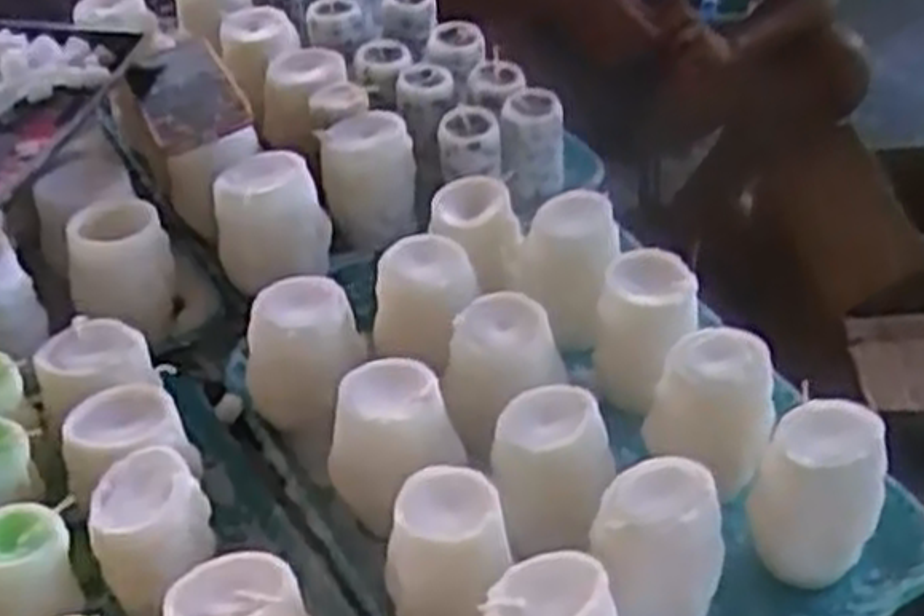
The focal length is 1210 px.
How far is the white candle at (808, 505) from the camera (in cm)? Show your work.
Edge pixels: (817, 399), (817, 590)
Physical size ≈ 12.0 cm
Size in the image = 590 - 399 = 191 px
Depth = focal length × physical size / size in the image = 1210 × 12.0 / 191 = 76.0 cm
